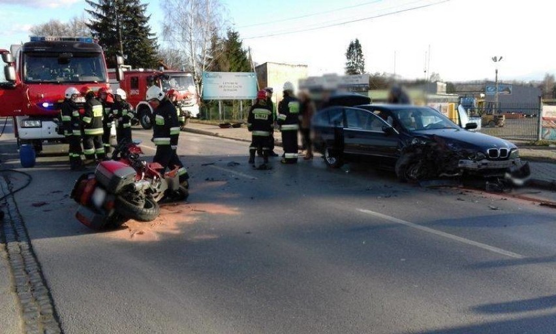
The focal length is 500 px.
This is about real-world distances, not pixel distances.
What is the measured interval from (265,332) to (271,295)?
70 cm

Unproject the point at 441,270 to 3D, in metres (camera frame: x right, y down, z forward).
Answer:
(1.70, 1.08, 5.14)

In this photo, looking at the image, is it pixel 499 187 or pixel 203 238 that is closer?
pixel 203 238

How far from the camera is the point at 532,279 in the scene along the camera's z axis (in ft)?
16.0

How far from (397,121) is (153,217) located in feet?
11.9

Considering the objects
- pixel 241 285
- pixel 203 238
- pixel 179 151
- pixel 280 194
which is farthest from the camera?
pixel 179 151

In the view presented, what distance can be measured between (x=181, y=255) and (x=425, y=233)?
318 centimetres

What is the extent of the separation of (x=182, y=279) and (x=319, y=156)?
1961 millimetres

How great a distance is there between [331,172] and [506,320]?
24.8 ft

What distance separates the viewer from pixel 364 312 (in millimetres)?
4211

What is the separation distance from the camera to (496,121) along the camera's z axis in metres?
17.2

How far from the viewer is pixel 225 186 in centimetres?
1001

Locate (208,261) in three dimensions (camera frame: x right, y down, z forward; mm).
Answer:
(-780, 1055, 5562)

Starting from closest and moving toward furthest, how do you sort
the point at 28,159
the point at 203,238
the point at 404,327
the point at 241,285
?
the point at 404,327 < the point at 241,285 < the point at 203,238 < the point at 28,159

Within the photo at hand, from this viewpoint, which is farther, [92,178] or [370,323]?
[92,178]

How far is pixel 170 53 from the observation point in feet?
158

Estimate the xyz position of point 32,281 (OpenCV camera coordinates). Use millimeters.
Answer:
(-2514, 1172, 5082)

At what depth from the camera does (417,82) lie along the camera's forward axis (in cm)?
185

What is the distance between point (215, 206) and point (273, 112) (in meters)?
3.56

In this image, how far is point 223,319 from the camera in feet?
13.5

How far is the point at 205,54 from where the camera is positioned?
11.7m

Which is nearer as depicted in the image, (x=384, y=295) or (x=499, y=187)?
(x=384, y=295)

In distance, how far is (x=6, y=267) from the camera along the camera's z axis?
5.52 meters
